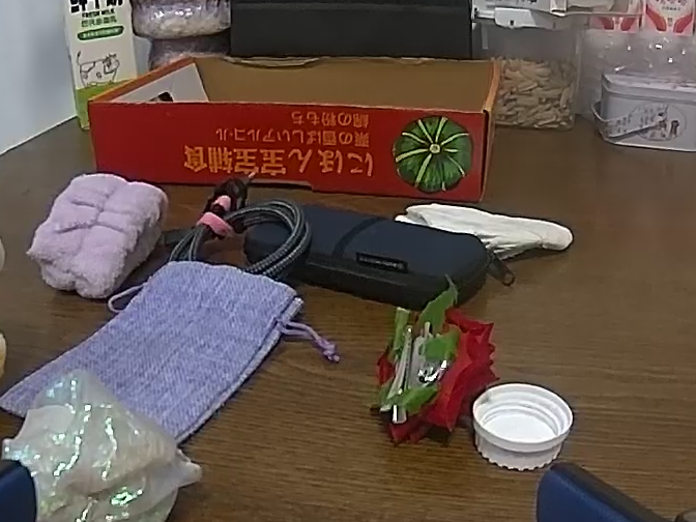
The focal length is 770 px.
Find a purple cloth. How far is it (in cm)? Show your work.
Pixel: (99, 228)
Edges: (52, 204), (141, 261)
Size in the image = √((141 - 52)² + (261 - 204)²) = 106 px
Actual size ≈ 6.5 cm
Distance from the camera = focal length × actual size / size in the image = 770 × 6.5 / 106 = 47.2 cm
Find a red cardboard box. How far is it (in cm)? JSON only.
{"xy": [336, 125], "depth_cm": 56.6}
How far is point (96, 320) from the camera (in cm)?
42.2
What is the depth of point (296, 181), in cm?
59.7
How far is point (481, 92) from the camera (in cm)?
73.7
